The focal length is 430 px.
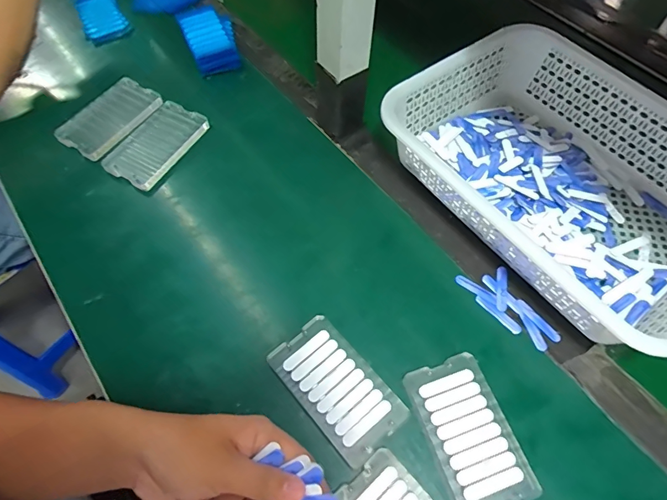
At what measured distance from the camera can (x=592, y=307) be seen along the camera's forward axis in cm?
39.3

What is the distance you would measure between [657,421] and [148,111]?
2.086 ft

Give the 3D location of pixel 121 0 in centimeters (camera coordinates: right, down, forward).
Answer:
(-35.0, -41.2, 70.3)

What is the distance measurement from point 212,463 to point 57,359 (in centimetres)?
88.8

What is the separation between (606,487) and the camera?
34.9 centimetres

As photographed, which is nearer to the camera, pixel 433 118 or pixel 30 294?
pixel 433 118

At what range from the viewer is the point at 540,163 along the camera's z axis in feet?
1.629

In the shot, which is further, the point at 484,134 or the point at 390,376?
the point at 484,134

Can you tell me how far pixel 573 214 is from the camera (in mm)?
471

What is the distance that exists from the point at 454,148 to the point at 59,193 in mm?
480

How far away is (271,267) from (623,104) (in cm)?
43.9

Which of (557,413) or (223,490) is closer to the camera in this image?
(223,490)

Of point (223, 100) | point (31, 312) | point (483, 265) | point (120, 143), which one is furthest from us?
point (31, 312)

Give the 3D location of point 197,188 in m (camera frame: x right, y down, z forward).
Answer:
(-0.157, -0.071, 0.492)

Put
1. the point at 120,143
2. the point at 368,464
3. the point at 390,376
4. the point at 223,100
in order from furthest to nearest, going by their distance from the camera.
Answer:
the point at 223,100
the point at 120,143
the point at 390,376
the point at 368,464

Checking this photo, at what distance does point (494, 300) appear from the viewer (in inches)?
16.73

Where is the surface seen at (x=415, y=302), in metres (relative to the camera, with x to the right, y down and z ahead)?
(0.082, 0.053, 0.429)

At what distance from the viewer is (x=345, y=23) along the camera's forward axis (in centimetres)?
39.6

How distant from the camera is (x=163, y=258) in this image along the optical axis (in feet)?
1.483

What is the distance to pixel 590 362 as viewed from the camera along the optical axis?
1.303ft

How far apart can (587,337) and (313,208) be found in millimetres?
304

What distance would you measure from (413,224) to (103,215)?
0.350 meters

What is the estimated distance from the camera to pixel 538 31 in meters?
0.514
